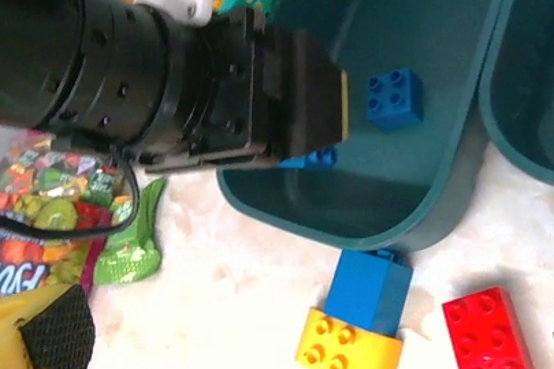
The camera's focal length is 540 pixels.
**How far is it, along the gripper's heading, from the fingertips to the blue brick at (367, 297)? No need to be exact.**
6 in

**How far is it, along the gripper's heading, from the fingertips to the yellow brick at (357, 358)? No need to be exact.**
5 in

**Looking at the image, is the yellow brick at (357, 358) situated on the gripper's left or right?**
Right

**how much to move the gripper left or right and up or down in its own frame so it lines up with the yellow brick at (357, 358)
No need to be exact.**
1 in right and 7 in down

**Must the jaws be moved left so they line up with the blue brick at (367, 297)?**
No

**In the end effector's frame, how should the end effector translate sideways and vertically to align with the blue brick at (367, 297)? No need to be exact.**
1 in right and 6 in down

